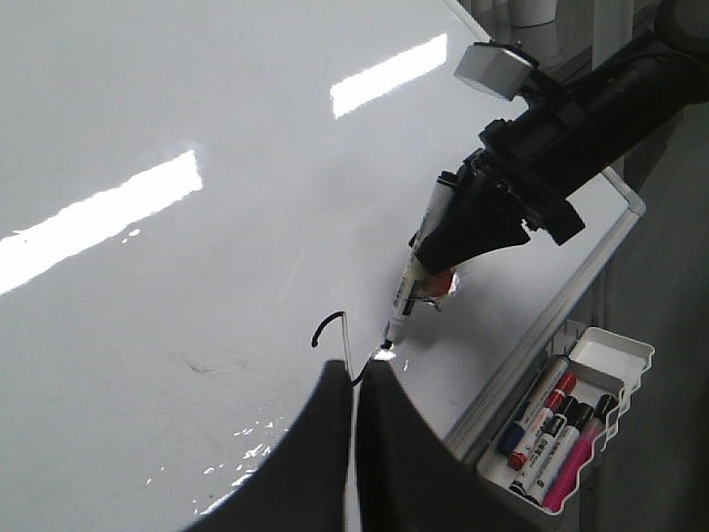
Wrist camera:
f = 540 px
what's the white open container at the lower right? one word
tray
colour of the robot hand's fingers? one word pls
black
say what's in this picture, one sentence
A black robotic hand holds a marker against a glossy whiteboard with a short curved line on it, and a white tray of markers sits off the board's edge.
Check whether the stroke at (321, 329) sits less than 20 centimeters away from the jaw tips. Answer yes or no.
No.
